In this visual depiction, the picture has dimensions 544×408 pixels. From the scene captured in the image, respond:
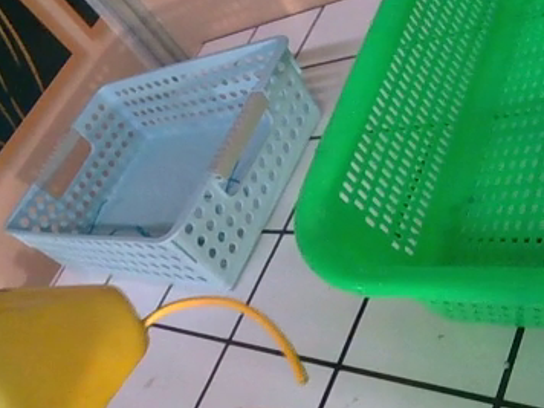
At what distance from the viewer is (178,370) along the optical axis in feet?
1.483

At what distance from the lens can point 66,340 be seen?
0.110 m

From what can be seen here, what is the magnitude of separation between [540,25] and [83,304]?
0.442 m

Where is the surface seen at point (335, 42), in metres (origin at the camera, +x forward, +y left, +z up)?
(0.627, -0.061, 0.159)

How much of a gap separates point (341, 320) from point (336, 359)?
29 mm

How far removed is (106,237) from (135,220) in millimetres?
155

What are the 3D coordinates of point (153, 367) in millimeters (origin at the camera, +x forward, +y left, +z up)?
(470, 95, -132)

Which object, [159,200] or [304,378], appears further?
[159,200]

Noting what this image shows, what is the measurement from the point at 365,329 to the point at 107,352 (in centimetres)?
28.5

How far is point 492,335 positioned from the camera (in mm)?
333

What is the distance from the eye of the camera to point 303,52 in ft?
2.131

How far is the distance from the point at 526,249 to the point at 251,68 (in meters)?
0.296

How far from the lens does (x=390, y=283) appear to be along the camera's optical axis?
267 millimetres

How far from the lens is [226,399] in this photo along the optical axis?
40.7 centimetres

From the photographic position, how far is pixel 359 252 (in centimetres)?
33.7

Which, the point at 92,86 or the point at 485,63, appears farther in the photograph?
the point at 92,86

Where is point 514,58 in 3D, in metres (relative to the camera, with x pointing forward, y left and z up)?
(0.458, -0.171, 0.102)

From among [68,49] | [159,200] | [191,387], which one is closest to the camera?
[191,387]

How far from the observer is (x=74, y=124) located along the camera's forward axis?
66.8 cm

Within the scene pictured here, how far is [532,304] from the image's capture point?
23.3 cm

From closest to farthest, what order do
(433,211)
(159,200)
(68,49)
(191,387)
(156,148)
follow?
1. (433,211)
2. (191,387)
3. (159,200)
4. (156,148)
5. (68,49)

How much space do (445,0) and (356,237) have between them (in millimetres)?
199

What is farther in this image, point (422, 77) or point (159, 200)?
point (159, 200)
